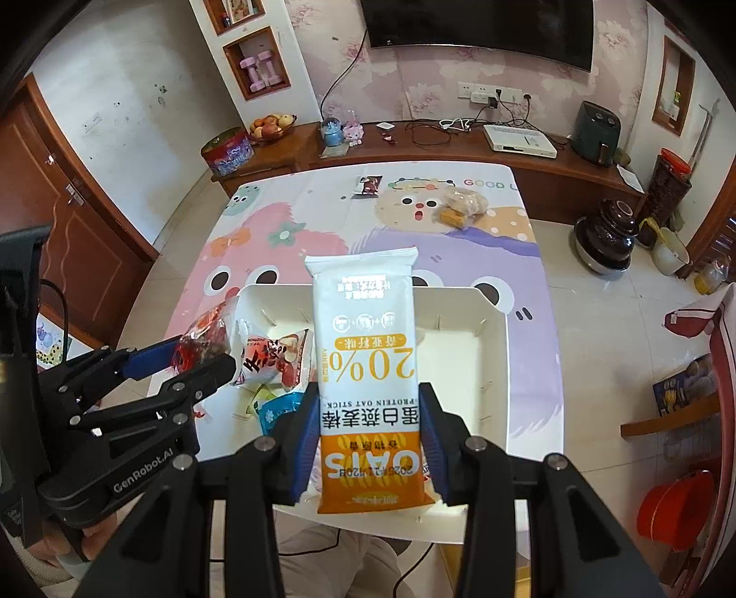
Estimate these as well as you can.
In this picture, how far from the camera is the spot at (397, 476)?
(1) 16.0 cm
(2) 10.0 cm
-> 2
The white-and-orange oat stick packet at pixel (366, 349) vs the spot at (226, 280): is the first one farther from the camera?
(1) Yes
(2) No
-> 2
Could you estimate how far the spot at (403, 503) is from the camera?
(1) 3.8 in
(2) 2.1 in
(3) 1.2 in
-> 1
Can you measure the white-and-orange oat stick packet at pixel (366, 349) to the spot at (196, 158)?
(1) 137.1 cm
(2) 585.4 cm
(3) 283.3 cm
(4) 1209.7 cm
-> 3
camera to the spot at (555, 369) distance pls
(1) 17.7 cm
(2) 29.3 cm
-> 2
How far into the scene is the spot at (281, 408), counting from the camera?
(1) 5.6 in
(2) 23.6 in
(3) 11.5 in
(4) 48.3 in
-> 3
